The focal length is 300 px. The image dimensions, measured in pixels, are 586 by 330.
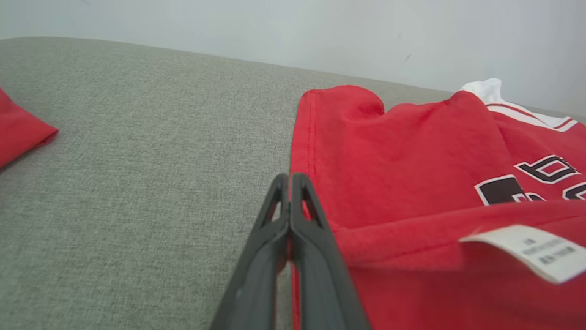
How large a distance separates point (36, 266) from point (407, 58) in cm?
59.3

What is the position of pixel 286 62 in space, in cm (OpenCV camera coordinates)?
(-1.2, -18.6, 53.9)

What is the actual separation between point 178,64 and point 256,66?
0.09 metres

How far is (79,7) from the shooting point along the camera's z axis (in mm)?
447

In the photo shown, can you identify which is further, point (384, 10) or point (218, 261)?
point (384, 10)

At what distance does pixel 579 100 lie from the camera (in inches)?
25.44

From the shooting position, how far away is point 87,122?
201mm

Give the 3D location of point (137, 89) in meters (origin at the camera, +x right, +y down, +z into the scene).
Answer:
(-0.133, -0.064, 0.247)

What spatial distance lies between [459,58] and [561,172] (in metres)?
0.40

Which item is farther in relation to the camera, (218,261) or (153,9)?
(153,9)

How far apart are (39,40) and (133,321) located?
1.238 feet

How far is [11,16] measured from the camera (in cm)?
44.2

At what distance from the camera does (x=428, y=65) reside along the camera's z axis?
569 millimetres

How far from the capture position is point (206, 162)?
0.19 m

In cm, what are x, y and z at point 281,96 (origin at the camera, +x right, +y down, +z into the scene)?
(-1.1, -6.5, 28.1)

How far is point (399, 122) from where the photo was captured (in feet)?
0.82

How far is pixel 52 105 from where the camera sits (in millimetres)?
211

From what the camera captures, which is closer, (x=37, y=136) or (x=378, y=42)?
(x=37, y=136)

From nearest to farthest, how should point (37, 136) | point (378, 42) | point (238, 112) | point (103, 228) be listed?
point (103, 228) → point (37, 136) → point (238, 112) → point (378, 42)

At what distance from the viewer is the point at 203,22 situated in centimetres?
48.3

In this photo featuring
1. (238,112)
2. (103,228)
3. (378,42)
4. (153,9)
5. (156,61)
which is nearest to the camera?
(103,228)

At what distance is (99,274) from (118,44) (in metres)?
0.32

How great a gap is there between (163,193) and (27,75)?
200mm
